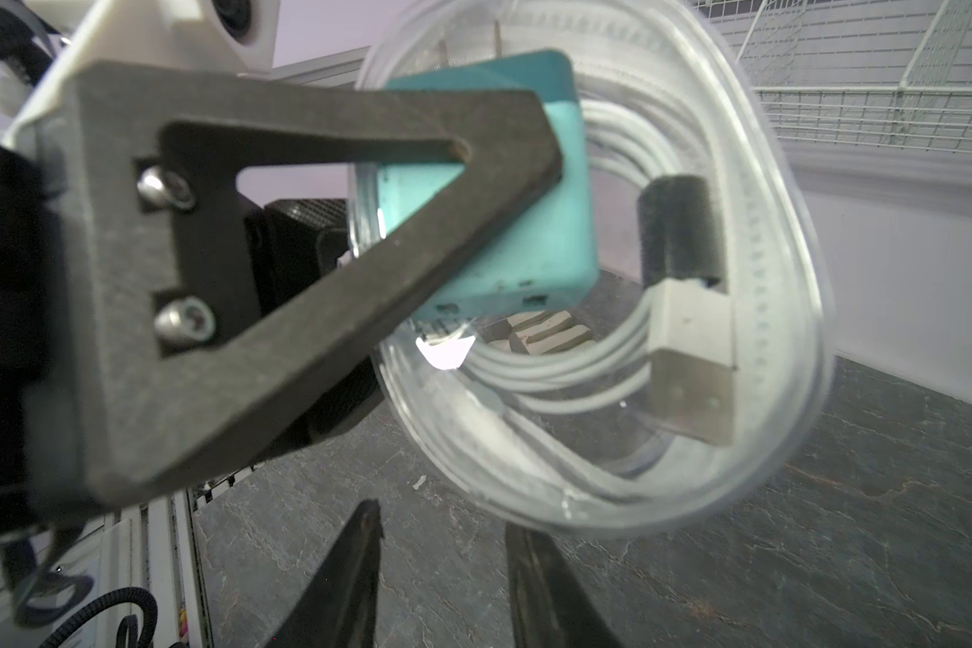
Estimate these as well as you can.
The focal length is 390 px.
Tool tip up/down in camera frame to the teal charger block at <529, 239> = Up
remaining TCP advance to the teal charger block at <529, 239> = 11 millimetres
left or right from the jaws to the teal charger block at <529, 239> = Right
